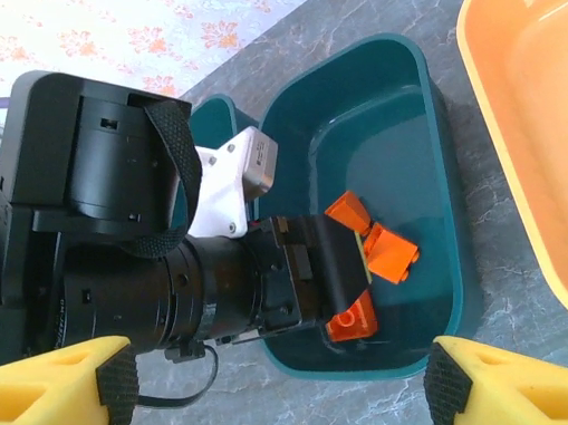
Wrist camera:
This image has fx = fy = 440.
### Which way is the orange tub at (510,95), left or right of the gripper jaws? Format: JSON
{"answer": "right"}

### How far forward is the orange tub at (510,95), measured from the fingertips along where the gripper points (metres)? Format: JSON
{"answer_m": 0.226}

